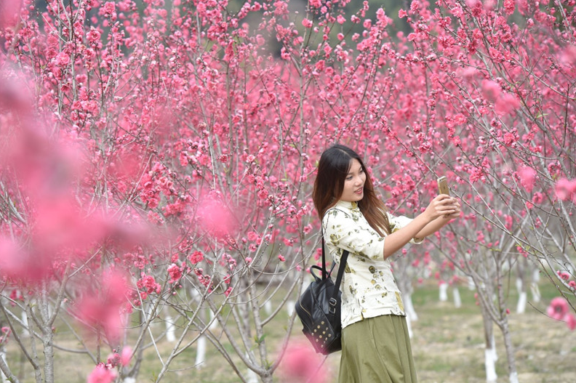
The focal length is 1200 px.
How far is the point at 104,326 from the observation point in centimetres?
794

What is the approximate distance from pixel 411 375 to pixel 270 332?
79.0 ft

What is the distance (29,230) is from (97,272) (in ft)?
8.65

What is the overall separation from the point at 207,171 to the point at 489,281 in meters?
4.60

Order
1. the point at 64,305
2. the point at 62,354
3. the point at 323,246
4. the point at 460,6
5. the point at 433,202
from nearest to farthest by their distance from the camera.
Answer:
the point at 433,202, the point at 323,246, the point at 460,6, the point at 64,305, the point at 62,354

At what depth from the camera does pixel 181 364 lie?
22875mm

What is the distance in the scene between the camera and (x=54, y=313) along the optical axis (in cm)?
666

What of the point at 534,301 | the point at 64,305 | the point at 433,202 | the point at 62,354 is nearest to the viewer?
the point at 433,202

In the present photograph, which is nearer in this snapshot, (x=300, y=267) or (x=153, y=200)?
(x=153, y=200)

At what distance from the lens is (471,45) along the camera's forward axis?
26.0ft

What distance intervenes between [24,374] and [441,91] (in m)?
12.9

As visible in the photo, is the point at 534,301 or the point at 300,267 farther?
the point at 534,301

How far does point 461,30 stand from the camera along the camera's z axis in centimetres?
828

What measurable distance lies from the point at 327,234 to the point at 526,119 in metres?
4.35

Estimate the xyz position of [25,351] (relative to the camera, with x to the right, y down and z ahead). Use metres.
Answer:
(-1.65, 1.01, 7.57)

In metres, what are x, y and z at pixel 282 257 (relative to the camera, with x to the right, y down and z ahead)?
(-0.04, 0.43, 7.82)

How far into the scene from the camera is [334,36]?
1353cm

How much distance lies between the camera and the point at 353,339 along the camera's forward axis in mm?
6110

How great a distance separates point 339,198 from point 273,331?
24285 mm

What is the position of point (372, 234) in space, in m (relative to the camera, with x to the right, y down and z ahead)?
(0.43, 0.22, 6.10)

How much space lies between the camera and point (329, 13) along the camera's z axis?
10.3 meters

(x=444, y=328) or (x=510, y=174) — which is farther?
(x=444, y=328)

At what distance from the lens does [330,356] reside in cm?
2042
